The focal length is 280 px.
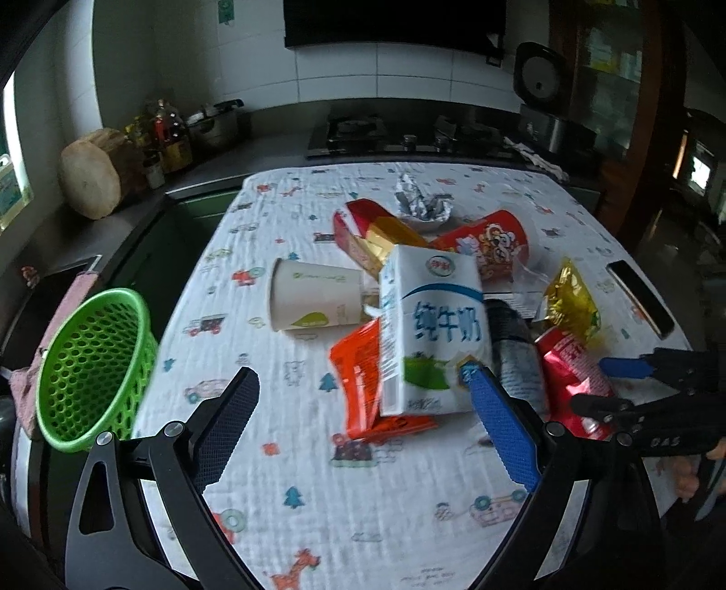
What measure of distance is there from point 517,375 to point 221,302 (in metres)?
0.316

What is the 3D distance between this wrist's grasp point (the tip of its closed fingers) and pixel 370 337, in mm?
87

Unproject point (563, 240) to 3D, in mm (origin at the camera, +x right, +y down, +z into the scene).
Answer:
(345, -92, 393)

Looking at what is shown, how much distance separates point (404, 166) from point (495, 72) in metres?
0.915

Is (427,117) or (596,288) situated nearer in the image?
(596,288)

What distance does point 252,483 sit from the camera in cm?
17.0

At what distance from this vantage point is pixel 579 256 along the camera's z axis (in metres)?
0.361

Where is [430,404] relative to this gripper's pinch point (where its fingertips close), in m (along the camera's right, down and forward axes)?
(0.035, 0.025, 0.011)

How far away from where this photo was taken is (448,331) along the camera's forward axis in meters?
0.163

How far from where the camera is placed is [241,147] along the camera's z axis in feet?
2.928

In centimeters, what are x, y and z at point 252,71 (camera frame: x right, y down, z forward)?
(-46.6, -91.6, 81.1)

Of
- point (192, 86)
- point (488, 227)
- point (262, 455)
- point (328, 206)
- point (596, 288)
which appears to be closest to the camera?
point (262, 455)

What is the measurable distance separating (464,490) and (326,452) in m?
0.113

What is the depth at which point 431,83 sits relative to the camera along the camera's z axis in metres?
0.932

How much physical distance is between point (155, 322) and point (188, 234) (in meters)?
0.310

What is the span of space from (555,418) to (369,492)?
161mm

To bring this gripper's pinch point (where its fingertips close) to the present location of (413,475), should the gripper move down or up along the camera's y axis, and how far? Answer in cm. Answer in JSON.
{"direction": "down", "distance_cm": 10.4}

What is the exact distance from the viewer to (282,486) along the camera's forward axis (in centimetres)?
17.2

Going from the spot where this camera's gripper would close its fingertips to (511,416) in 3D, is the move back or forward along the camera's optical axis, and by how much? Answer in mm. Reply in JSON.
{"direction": "back", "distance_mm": 55}

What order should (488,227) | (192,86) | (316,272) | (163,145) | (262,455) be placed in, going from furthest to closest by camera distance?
(192,86)
(163,145)
(488,227)
(316,272)
(262,455)

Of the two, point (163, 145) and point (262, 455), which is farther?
point (163, 145)

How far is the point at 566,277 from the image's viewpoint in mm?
203

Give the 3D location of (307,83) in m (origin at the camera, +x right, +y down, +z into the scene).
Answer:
(-0.239, -0.864, 0.896)

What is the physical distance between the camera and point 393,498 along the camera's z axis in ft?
0.546

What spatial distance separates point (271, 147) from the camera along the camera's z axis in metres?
0.835

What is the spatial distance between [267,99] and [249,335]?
1.110 meters

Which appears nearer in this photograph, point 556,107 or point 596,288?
point 596,288
